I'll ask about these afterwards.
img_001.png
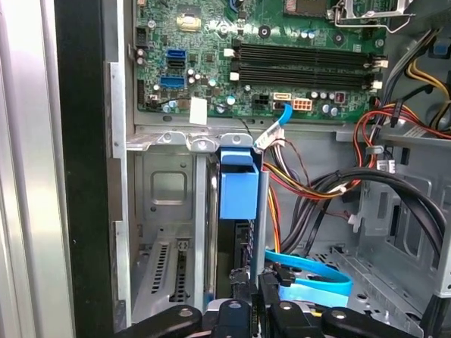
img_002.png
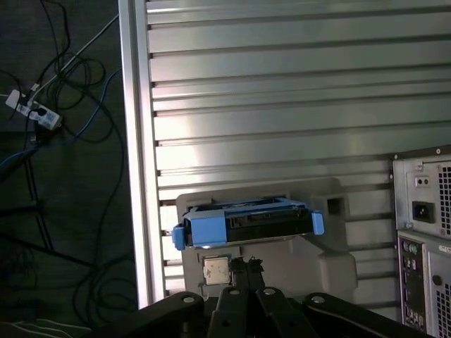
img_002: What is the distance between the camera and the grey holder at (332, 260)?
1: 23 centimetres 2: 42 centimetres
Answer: 1
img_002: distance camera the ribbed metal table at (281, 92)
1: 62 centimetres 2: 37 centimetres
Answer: 2
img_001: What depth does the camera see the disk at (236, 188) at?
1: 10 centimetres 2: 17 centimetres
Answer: 2
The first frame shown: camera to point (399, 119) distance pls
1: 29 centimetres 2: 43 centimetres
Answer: 1
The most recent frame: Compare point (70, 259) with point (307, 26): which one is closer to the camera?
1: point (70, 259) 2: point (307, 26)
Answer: 2
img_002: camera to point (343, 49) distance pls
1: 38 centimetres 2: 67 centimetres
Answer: 1
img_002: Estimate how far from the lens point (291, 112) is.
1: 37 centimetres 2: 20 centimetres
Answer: 1
